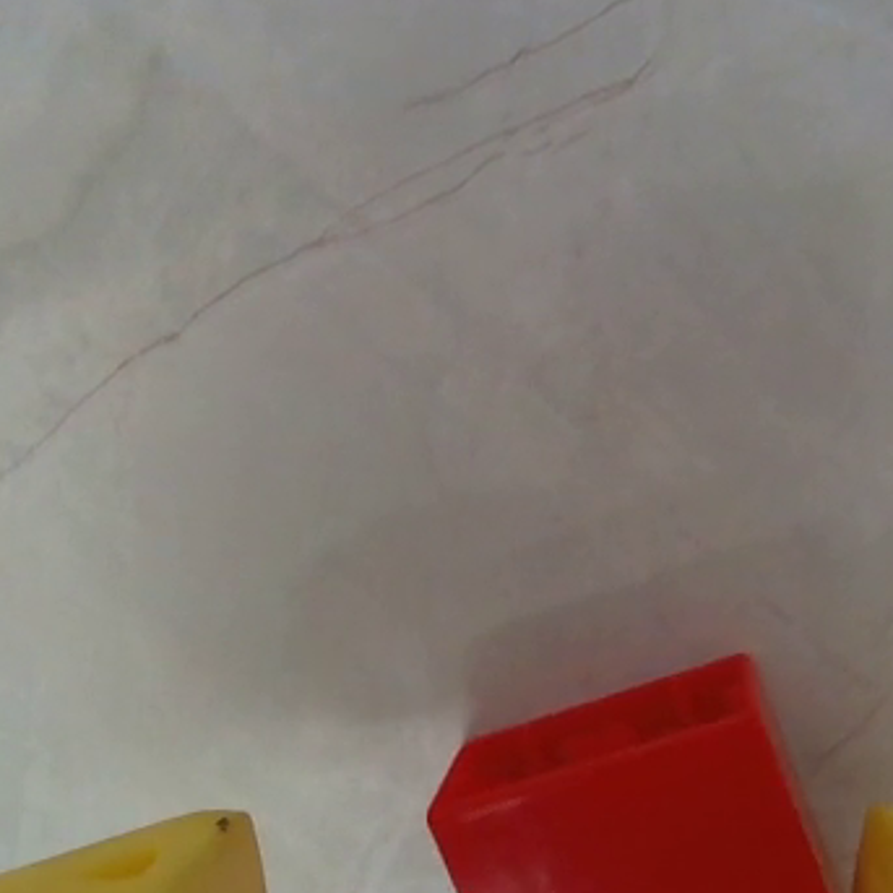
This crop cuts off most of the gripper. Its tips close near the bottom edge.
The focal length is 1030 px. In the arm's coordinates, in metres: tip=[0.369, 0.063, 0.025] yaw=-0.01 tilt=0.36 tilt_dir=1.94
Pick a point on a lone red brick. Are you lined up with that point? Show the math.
Lone red brick: pixel (644, 891)
Going straight down, the gripper lands at: (556, 863)
Offset right in the image ≈ 0.009 m
Offset up in the image ≈ 0.000 m
Image right, in the arm's axes = (cos(yaw), sin(yaw)) = (cos(-0.01), sin(-0.01)) = (1.000, -0.010)
Image up, in the arm's axes = (-sin(yaw), cos(yaw)) = (0.010, 1.000)
Move = offset right · image right + offset up · image up = 0.009 · (1.000, -0.010) + 0.000 · (0.010, 1.000) = (0.009, 0.000) m
Goal = tip + move = (0.369, 0.063) + (0.009, 0.000) = (0.378, 0.063) m
Length of the move = √(0.009² + 0.000²) = 0.009 m
Lined up (within 0.02 m)? 0.009 < 0.02, so yes
